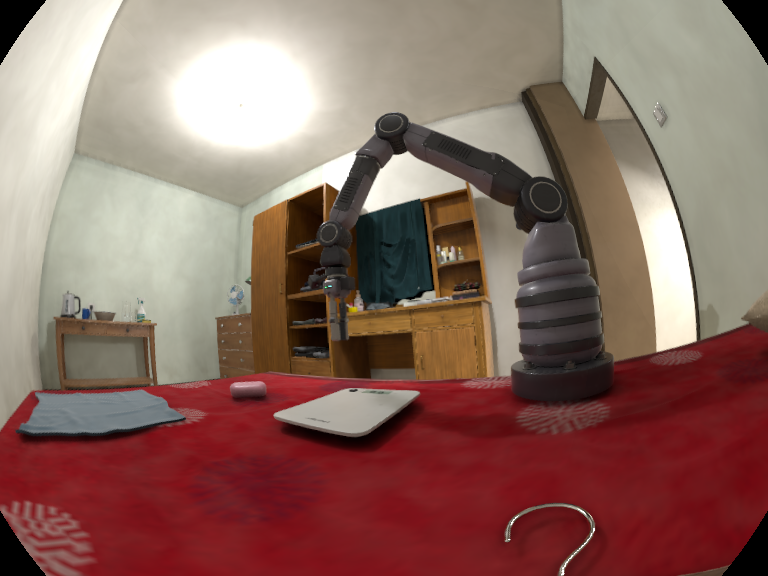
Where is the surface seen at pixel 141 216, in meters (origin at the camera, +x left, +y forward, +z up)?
(2.761, 2.080, 0.814)

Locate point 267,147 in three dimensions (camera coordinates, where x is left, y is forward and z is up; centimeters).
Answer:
(119.7, 230.7, 144.3)

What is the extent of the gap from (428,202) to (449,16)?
4.819 feet

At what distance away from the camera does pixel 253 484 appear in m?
0.18

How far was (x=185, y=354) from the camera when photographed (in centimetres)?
246.5

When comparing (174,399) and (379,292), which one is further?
(379,292)

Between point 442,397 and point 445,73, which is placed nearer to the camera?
point 442,397

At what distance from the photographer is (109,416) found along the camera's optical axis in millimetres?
234

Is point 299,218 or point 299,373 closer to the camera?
point 299,373

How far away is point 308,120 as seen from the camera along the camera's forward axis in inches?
80.24

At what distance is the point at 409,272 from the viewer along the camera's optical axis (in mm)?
2005

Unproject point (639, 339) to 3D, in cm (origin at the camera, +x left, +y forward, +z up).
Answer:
(-166.9, 115.6, -33.6)

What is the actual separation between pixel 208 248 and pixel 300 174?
5.047ft

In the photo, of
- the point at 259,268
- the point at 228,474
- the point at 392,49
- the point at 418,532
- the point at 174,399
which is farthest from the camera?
the point at 259,268

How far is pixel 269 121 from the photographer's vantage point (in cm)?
194.5

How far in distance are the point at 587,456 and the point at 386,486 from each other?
192mm

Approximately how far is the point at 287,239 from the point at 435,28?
1.99 m

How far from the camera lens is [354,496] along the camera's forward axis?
180mm

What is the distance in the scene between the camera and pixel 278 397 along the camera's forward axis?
1.789ft

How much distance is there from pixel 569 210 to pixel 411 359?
5.355 ft

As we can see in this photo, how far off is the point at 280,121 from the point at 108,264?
2315 millimetres

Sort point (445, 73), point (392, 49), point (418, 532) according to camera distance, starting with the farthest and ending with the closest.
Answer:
1. point (445, 73)
2. point (392, 49)
3. point (418, 532)

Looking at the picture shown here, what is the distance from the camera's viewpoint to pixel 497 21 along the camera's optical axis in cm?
103.2
